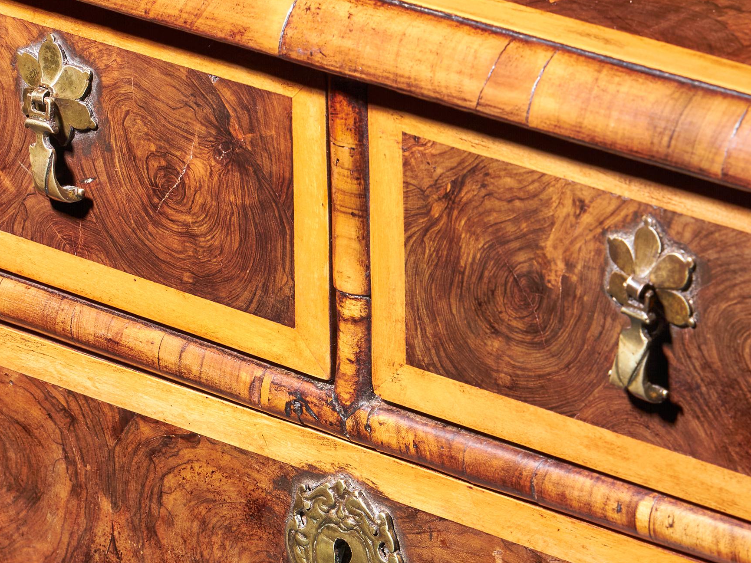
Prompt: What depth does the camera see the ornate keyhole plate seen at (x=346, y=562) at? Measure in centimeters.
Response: 101.4

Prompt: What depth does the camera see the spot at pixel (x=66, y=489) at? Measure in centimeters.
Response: 106.9

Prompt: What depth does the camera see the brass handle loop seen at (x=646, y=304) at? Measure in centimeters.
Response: 88.4

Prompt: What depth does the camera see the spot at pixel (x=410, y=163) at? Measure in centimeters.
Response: 92.7

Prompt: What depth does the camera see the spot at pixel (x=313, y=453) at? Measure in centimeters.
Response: 100.2

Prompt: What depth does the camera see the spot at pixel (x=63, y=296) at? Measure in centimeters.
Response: 103.7

